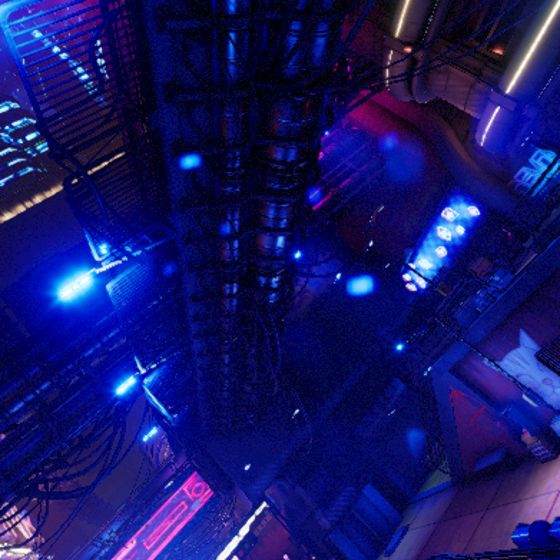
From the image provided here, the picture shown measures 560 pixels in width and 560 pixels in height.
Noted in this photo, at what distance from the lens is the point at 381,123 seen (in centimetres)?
3225

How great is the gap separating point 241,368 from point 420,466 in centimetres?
1684

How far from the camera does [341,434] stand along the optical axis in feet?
116

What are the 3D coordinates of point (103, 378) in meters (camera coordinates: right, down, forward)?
(-8.32, 4.47, 22.10)

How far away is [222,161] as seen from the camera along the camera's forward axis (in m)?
10.5

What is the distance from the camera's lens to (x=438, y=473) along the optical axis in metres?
30.5

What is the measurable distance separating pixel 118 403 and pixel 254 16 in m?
18.5

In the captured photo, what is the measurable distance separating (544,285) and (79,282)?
1302 centimetres

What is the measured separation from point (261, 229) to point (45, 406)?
50.2 feet

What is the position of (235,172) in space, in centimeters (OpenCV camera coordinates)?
(-108, -263, 1073)

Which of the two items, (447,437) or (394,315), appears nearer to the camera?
(447,437)

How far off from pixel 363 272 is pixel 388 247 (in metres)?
3.10

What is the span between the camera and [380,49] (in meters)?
19.2

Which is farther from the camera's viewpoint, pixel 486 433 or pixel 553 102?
pixel 486 433

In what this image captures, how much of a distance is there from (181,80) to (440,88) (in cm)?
1405

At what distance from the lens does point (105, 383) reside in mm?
21907

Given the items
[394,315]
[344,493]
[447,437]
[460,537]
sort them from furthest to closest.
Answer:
[394,315], [344,493], [447,437], [460,537]

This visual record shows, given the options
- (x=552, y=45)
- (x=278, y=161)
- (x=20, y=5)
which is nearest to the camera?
(x=20, y=5)

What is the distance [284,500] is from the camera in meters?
51.8

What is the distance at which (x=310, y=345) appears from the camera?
37.0 meters

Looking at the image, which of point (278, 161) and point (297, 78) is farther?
point (278, 161)

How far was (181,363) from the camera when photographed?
20.2 m

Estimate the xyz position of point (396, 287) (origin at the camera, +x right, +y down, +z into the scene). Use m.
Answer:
(9.65, 0.32, 39.33)
